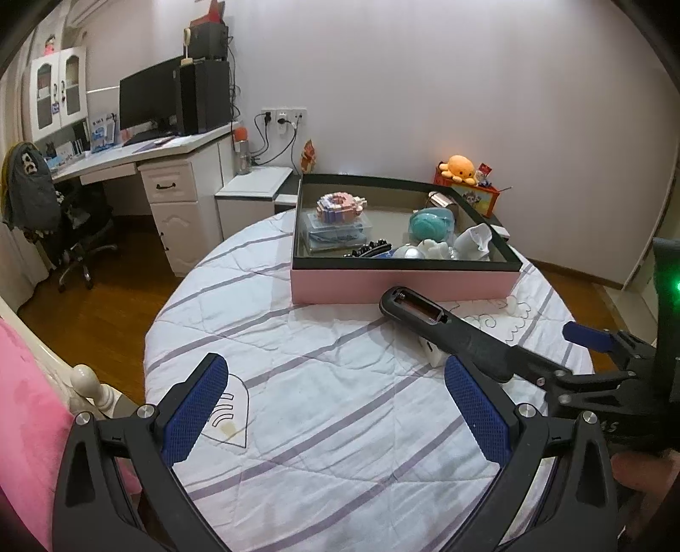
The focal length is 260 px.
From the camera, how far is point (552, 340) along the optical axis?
24.5 centimetres

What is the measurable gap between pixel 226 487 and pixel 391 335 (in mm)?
204

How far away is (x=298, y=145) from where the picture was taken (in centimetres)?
129.5

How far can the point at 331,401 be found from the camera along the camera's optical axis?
7.71 inches

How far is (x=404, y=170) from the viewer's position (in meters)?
1.340

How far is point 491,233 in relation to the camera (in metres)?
0.324

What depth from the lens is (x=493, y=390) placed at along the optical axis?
0.075 metres

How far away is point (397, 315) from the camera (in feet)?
0.773

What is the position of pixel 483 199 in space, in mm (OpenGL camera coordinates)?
(782, 420, -1164)

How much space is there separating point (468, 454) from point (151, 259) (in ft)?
5.886

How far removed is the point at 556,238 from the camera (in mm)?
1438

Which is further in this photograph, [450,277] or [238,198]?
[238,198]

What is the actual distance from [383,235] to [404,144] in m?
1.128

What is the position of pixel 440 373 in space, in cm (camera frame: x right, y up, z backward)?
(10.0, -8.8, -22.1)

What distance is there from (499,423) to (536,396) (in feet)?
0.711

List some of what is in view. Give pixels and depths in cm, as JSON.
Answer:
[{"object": "wall", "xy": [425, 85], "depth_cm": 100.5}, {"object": "white plug", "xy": [432, 356], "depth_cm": 23.0}]

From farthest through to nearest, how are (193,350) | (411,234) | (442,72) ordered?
(442,72)
(411,234)
(193,350)

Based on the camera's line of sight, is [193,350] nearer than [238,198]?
Yes
